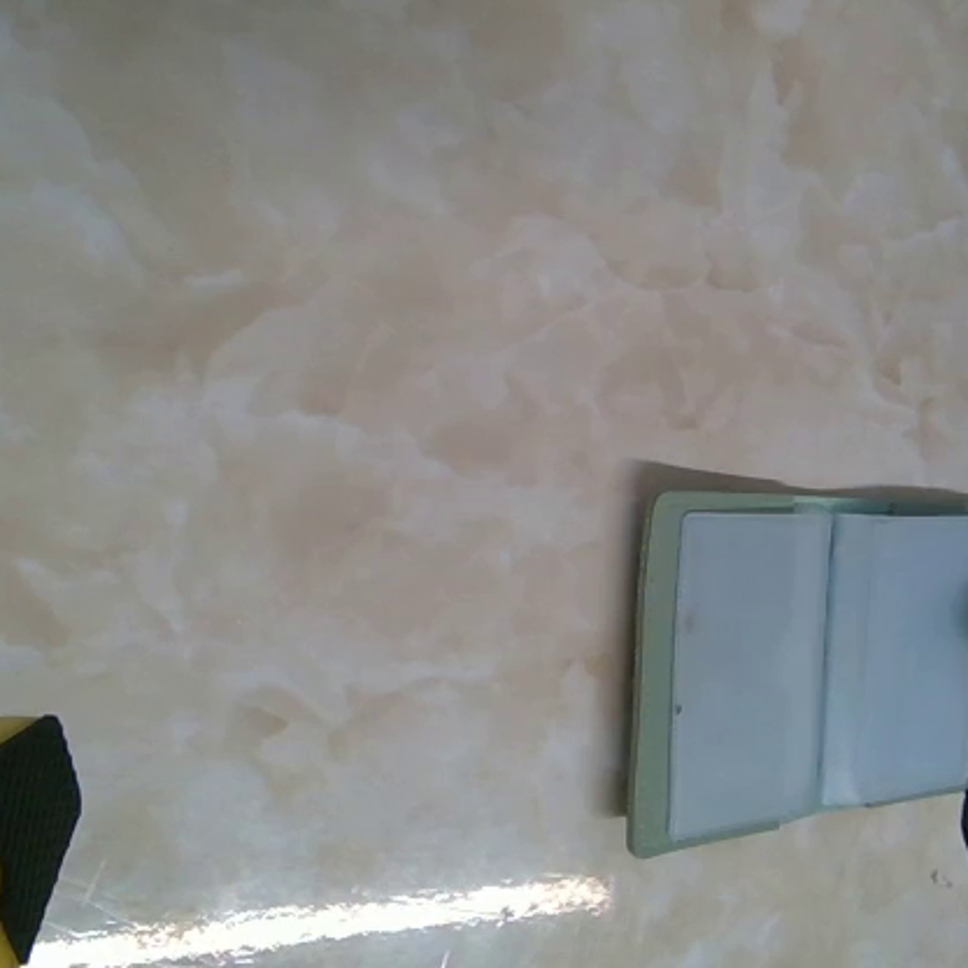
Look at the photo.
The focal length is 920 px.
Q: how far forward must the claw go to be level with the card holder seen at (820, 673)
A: 158 mm
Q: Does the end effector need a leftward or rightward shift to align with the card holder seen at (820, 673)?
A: right
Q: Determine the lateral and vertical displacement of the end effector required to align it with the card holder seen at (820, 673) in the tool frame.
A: right: 95 mm; down: 122 mm
